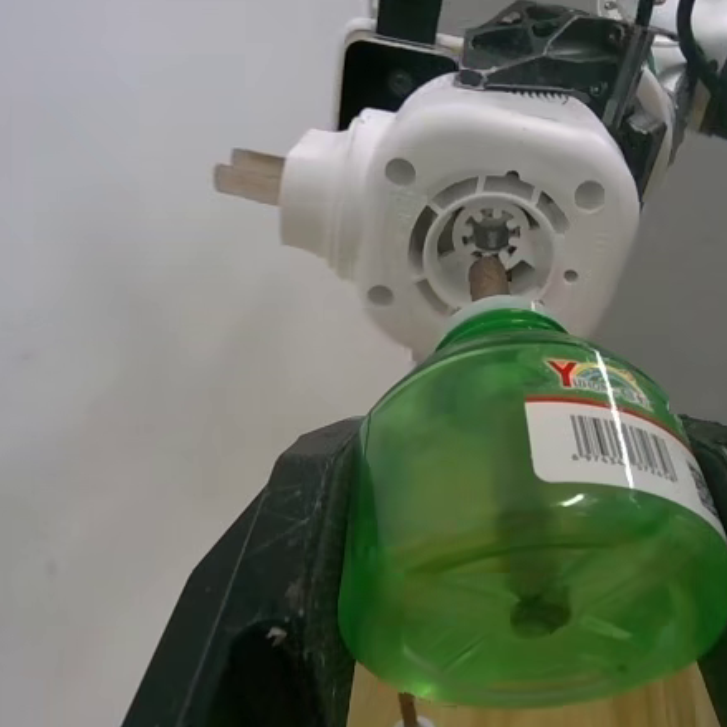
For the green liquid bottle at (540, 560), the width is 0.040 m.
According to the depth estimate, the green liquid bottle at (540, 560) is 0.064 m from the camera.
